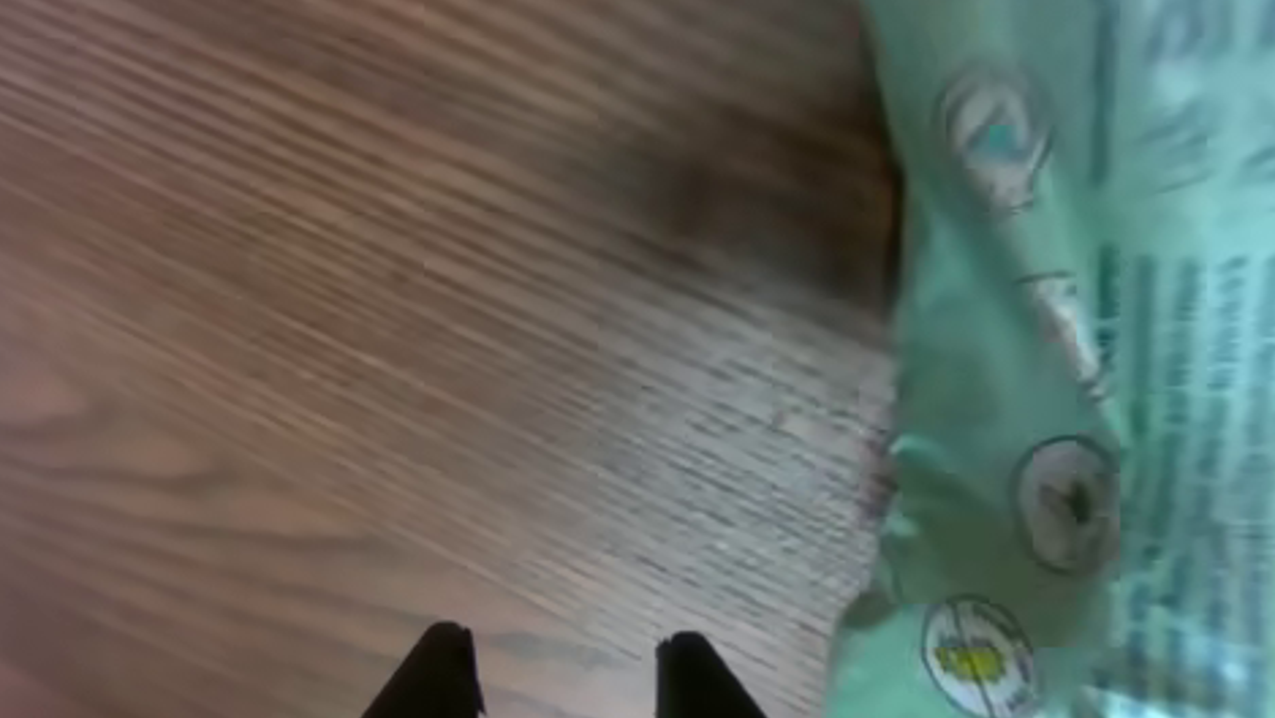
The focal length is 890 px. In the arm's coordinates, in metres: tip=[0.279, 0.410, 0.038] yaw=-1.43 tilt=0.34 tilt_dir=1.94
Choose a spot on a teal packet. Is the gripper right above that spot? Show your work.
Teal packet: at (1151, 643)
Spot straight below the gripper: (689, 443)
Error right in the image ≈ 0.053 m
Error up in the image ≈ 0.011 m (measured in the arm's xy plane; from this camera angle, the point appears below the landing spot)
Image right, in the arm's axes = (cos(yaw), sin(yaw)) = (cos(-1.43), sin(-1.43)) = (0.140, -0.990)
Image up, in the arm's axes = (-sin(yaw), cos(yaw)) = (0.990, 0.140)
Move = error right × image right + error up × image up = 0.053 × (0.140, -0.990) + 0.011 × (0.990, 0.140) = (0.018, -0.051) m
New position = tip + move = (0.279, 0.410) + (0.018, -0.051) = (0.297, 0.359) m
Distance to move = √(0.018² + (-0.051)²) = 0.054 m
Lined up (within 0.02 m)? 0.054 ≥ 0.02, so no
